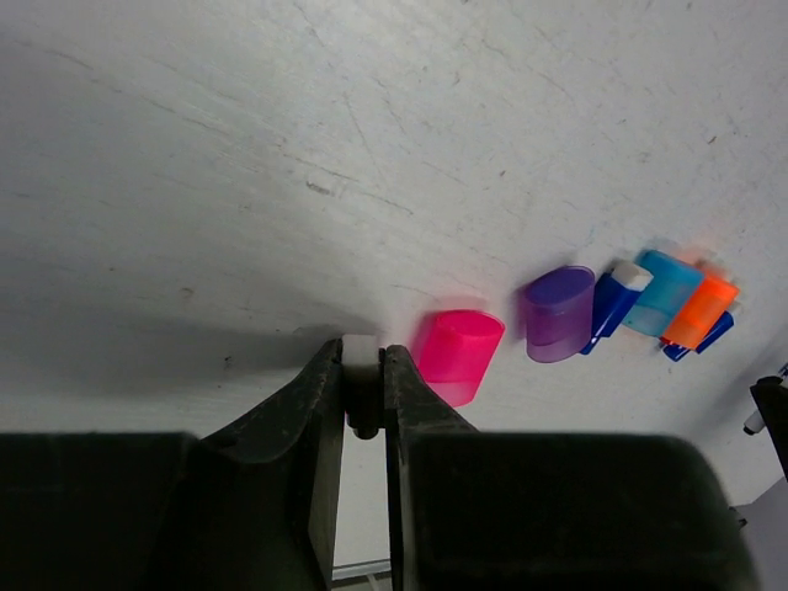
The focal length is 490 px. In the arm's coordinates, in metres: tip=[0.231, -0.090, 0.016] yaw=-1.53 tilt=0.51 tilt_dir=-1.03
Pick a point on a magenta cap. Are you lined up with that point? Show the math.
Magenta cap: pixel (458, 355)
Where the gripper would land: (367, 354)
Offset right in the picture ≈ 0.030 m
Offset up in the picture ≈ -0.005 m
Picture right, in the arm's axes = (cos(yaw), sin(yaw)) = (cos(-1.53), sin(-1.53)) = (0.041, -0.999)
Picture up, in the arm's axes = (-sin(yaw), cos(yaw)) = (0.999, 0.041)
Move = offset right × picture right + offset up × picture up = 0.030 × (0.041, -0.999) + (-0.005) × (0.999, 0.041) = (-0.004, -0.030) m
Target = tip + move = (0.231, -0.090) + (-0.004, -0.030) = (0.227, -0.120) m
Distance to move = √((-0.004)² + (-0.030)²) = 0.030 m
Lined up (within 0.02 m)? 0.030 ≥ 0.02, so no
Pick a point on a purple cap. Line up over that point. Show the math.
Purple cap: pixel (560, 312)
Where the gripper would land: (367, 354)
Offset right in the picture ≈ 0.067 m
Offset up in the picture ≈ 0.001 m
Picture right, in the arm's axes = (cos(yaw), sin(yaw)) = (cos(-1.53), sin(-1.53)) = (0.041, -0.999)
Picture up, in the arm's axes = (-sin(yaw), cos(yaw)) = (0.999, 0.041)
Move = offset right × picture right + offset up × picture up = 0.067 × (0.041, -0.999) + 0.001 × (0.999, 0.041) = (0.004, -0.067) m
Target = tip + move = (0.231, -0.090) + (0.004, -0.067) = (0.235, -0.157) m
Distance to move = √(0.004² + (-0.067)²) = 0.067 m
Lined up already (within 0.02 m)? 0.067 ≥ 0.02, so no
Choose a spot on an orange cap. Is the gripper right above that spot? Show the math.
Orange cap: pixel (698, 312)
Where the gripper would land: (367, 354)
Offset right in the picture ≈ 0.143 m
Offset up in the picture ≈ -0.021 m, after correcting for the viewing angle (in raw pixels, the point is above the landing spot)
Picture right, in the arm's axes = (cos(yaw), sin(yaw)) = (cos(-1.53), sin(-1.53)) = (0.041, -0.999)
Picture up, in the arm's axes = (-sin(yaw), cos(yaw)) = (0.999, 0.041)
Move = offset right × picture right + offset up × picture up = 0.143 × (0.041, -0.999) + (-0.021) × (0.999, 0.041) = (-0.015, -0.144) m
Target = tip + move = (0.231, -0.090) + (-0.015, -0.144) = (0.216, -0.234) m
Distance to move = √((-0.015)² + (-0.144)²) = 0.145 m
Lined up (within 0.02 m)? 0.145 ≥ 0.02, so no
